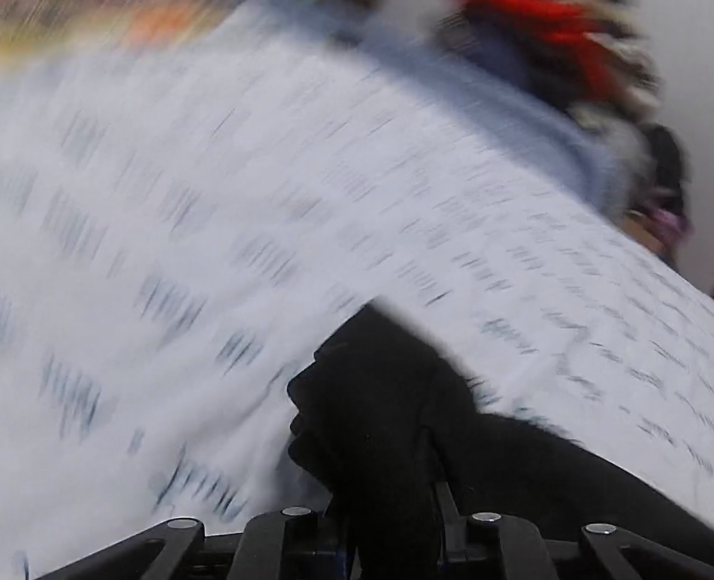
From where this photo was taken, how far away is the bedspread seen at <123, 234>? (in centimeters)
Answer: ~27.3 cm
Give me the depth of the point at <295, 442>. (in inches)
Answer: ~7.8 in
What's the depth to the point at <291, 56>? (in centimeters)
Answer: ~66.2 cm
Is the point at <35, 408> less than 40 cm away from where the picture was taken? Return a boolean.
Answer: True
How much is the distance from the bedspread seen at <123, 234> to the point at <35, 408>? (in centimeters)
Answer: ~12.5 cm
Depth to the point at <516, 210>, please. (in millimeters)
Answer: ~521 mm
